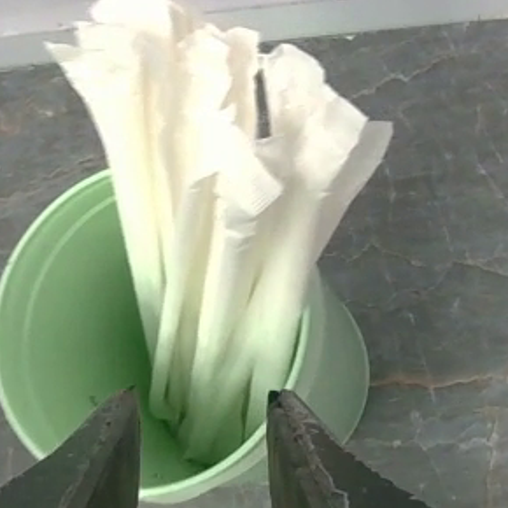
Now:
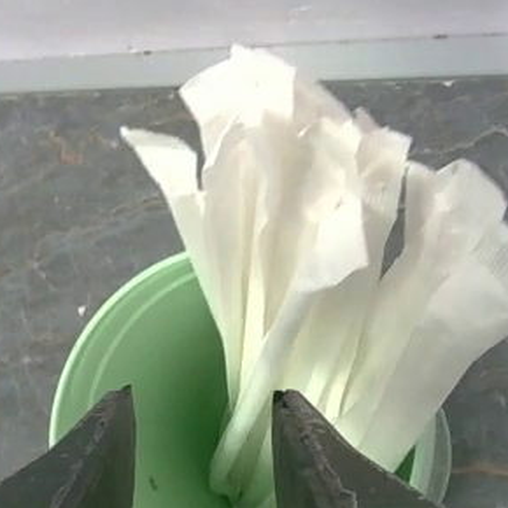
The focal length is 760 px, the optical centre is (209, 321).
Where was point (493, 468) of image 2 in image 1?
[406, 378]
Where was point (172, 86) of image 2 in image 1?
hidden
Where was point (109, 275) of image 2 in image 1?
hidden
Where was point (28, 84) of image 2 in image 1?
out of view
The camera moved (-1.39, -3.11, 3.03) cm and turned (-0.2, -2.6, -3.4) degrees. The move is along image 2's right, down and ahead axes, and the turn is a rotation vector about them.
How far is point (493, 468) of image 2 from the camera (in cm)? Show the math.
Match in image 1: (406, 378)
Lens distortion: small
With the camera's turn undone = (406, 378) rotated by (0.2, 2.6, 3.4) degrees = (439, 389)
Disparity in y = 389 − 468 = -79 px
Pixels from centre = 389 − 321 = 68 px
Depth = (focal length × move down − pixels from centre × move ahead) ÷ disparity = (760 × (-3.11) − 68 × 3.03) ÷ (-79) = (-2363.6 − 206.04) ÷ (-79) = -2569.64 ÷ (-79) = 32.5 cm
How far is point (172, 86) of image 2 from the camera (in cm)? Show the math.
Match in image 1: hidden, so can't triangulate
Depth ≈ 41.2 cm
